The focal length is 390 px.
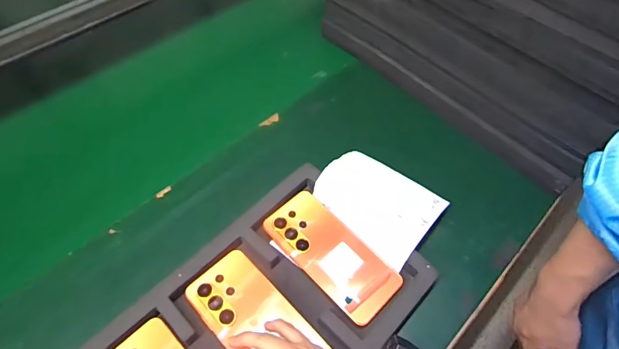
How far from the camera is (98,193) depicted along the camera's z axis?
0.953 meters

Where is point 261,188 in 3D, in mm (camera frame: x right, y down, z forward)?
(-68, 20, 550)

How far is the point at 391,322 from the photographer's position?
0.417 metres

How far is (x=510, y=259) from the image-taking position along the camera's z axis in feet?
1.573

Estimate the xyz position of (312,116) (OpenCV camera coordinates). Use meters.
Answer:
(0.004, -0.087, 0.588)

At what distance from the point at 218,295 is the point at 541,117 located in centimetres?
45.9

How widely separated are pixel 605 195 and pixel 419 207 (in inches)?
7.38

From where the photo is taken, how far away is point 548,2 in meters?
0.411

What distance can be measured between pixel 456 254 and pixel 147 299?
0.372m

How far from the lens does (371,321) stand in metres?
0.423

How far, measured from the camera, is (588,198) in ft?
1.200

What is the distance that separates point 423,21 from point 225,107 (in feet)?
2.360

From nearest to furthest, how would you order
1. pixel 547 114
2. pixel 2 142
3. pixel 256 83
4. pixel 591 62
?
1. pixel 591 62
2. pixel 547 114
3. pixel 2 142
4. pixel 256 83

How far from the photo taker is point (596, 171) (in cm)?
37.0

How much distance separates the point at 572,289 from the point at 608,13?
0.292 meters

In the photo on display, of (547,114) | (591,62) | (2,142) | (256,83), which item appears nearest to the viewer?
(591,62)

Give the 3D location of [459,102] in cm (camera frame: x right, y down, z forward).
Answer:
(22.6, -10.8, 57.7)

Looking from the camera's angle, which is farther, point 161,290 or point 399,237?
point 399,237

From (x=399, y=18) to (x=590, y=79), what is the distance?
280mm

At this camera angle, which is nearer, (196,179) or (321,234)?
(321,234)

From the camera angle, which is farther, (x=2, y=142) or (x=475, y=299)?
(x=2, y=142)

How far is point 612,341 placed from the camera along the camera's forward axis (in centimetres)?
43.8

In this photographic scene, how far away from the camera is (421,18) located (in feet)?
1.851
